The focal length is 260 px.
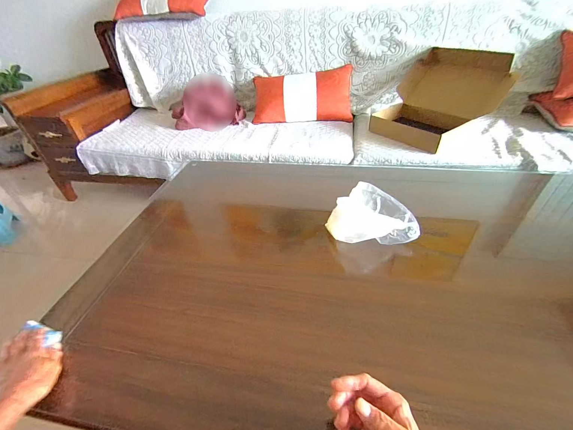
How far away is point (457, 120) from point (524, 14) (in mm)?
637

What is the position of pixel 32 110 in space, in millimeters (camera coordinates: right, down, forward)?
(-1373, -564, 1427)

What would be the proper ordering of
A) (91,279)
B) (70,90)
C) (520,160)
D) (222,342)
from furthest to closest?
(70,90) > (520,160) > (91,279) > (222,342)

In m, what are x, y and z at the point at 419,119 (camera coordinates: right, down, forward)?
(0.664, -0.477, 1.314)

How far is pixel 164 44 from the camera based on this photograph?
5.258 feet

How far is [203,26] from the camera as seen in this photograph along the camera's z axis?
152.1 centimetres

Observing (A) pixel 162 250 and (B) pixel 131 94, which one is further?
(B) pixel 131 94

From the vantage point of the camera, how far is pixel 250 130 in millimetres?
1439

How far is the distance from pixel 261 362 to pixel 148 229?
442 millimetres

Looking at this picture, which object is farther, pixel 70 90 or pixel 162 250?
pixel 70 90

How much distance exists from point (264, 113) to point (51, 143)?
1.176 meters

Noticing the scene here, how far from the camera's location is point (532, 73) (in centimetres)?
132.0

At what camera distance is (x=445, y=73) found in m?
1.372

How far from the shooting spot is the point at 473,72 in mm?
1270

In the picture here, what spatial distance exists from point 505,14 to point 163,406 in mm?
1942

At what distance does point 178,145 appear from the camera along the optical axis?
1.332m

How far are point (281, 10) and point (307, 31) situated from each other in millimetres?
173

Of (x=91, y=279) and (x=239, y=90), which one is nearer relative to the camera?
(x=91, y=279)

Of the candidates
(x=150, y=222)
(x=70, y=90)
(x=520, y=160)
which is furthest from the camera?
(x=70, y=90)

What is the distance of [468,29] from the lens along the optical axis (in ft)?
4.268

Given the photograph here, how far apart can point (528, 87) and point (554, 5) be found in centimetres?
33.9

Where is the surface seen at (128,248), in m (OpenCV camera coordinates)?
(-0.369, 0.077, 0.617)

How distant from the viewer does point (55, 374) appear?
1.298ft
